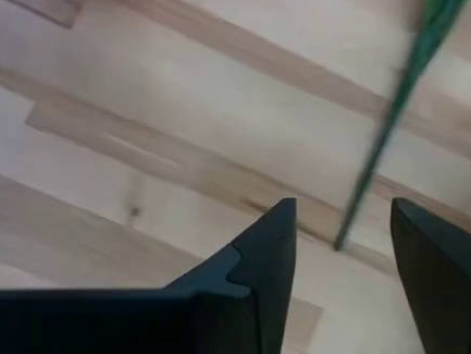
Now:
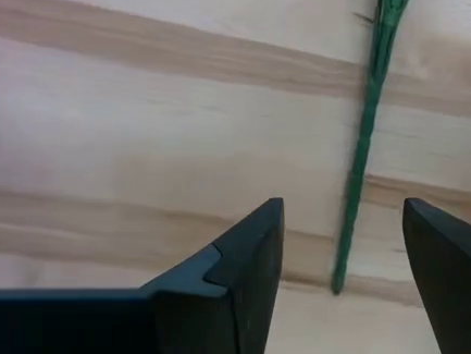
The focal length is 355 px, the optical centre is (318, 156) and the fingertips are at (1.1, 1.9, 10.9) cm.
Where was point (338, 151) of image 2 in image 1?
[359, 153]
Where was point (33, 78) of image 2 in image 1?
[182, 59]
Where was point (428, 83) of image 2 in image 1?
[432, 122]
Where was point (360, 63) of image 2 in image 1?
[388, 99]
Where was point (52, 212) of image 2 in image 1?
[164, 145]
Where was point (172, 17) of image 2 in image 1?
[279, 42]
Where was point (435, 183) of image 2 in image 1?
[422, 191]
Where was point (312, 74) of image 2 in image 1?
[356, 98]
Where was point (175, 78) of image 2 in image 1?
[269, 81]
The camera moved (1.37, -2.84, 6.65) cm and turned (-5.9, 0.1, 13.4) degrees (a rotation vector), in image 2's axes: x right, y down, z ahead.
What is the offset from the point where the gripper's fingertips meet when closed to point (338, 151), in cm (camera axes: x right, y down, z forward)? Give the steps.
Match in image 1: (359, 153)
Lens distortion: small
Without the rotation = (359, 153) rotated by (5.9, -0.1, -13.4) degrees = (353, 107)
Disparity in y = 107 - 151 = -44 px
Pixels from centre = 107 - 156 = -49 px
Depth = (focal length * move down - pixels from centre * move ahead) / disparity = (355 * (-2.84) - (-49) * 6.65) / (-44) = (-1008.2 - (-325.85)) / (-44) = -682.35 / (-44) = 15.5 cm
Right of the camera = (x - centre x) * depth / focal length = (338 - 318) * 15.5 / 355 = 0.9 cm
Down from the camera = (y - centre y) * depth / focal length = (151 - 156) * 15.5 / 355 = -0.2 cm
From the fingertips = (right, down, depth) - fingertips = (0.9, -0.2, 15.5) - (1.1, 1.9, 10.9) = (-0.2, -2.1, 4.6) cm
Is that point where the fingertips would close? no
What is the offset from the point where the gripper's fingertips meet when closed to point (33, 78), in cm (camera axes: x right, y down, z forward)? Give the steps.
Match in image 1: (182, 59)
Lens distortion: small
Without the rotation = (182, 59) rotated by (5.9, -0.1, -13.4) degrees = (154, 55)
Disparity in x = 154 - 33 = 121 px
Pixels from centre = 154 - 318 = -164 px
Depth = (focal length * move right - pixels from centre * move ahead) / disparity = (355 * 1.37 - (-164) * 6.65) / 121 = (486.35 - (-1090.6)) / 121 = 1576.95 / 121 = 13.0 cm
Right of the camera: about -10.6 cm
Down from the camera: about -2.9 cm
From the fingertips = (right, down, depth) - fingertips = (-10.6, -2.9, 13.0) - (1.1, 1.9, 10.9) = (-11.7, -4.8, 2.1) cm
Is that point where the fingertips would close? no
